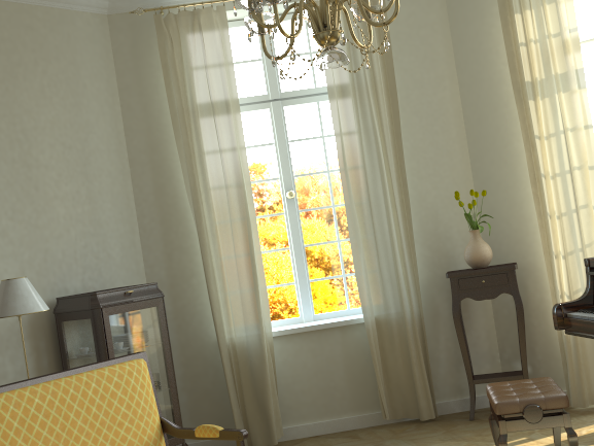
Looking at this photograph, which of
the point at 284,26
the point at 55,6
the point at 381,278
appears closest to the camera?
the point at 55,6

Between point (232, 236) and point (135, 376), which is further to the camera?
point (232, 236)

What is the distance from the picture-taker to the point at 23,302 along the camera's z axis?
541 centimetres

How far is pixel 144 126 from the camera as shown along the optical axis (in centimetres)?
708

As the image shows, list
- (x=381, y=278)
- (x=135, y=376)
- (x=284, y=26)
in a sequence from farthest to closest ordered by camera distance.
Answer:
(x=284, y=26) → (x=381, y=278) → (x=135, y=376)

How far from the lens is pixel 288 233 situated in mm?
7495

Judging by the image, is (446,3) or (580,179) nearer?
(580,179)

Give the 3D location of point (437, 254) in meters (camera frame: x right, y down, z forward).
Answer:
(1.11, 0.26, 7.35)

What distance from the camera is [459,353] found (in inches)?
289

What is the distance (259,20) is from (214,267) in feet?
11.8

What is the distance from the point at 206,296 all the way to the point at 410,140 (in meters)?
2.04

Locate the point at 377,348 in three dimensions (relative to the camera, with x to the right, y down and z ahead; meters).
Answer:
(0.62, 0.97, 7.10)

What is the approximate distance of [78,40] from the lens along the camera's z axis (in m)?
6.81

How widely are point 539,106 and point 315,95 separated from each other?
180cm

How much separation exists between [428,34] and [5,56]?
330cm

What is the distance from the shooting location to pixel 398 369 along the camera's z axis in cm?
712

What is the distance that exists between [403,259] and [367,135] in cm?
99

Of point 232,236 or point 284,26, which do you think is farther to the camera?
point 284,26

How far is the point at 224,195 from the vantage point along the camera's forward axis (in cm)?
697

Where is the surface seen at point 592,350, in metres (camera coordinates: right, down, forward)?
(2.15, 0.93, 6.79)

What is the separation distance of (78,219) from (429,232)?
276 cm

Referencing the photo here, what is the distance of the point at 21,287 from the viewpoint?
215 inches

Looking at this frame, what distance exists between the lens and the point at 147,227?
7.05 meters
